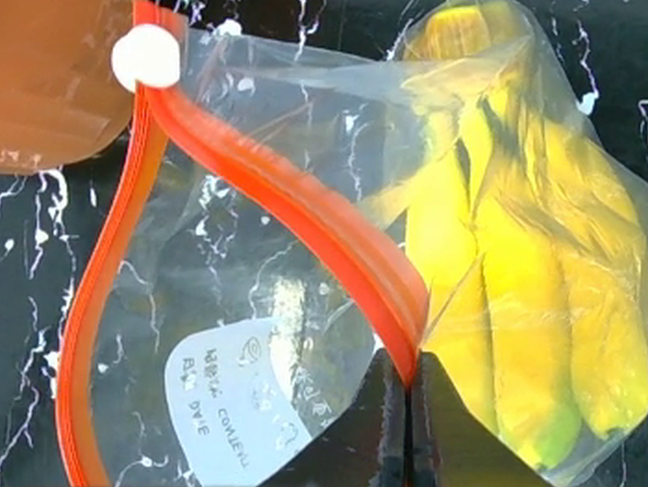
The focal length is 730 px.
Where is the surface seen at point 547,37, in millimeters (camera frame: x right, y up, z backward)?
(111, 102, -353)

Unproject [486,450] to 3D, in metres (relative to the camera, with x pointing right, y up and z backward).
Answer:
(0.021, -0.027, -0.090)

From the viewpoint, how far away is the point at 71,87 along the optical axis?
34.9 centimetres

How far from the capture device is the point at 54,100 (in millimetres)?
342

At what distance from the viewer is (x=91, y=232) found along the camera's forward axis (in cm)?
42.4

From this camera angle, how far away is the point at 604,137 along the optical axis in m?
0.345

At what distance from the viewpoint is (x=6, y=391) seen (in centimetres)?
43.8

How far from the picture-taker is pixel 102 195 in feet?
1.387

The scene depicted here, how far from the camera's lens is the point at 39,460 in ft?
1.413

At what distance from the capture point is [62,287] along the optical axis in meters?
0.428

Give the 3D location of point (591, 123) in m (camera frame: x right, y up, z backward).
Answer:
(0.131, 0.059, -0.345)

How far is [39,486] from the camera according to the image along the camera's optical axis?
43.0cm
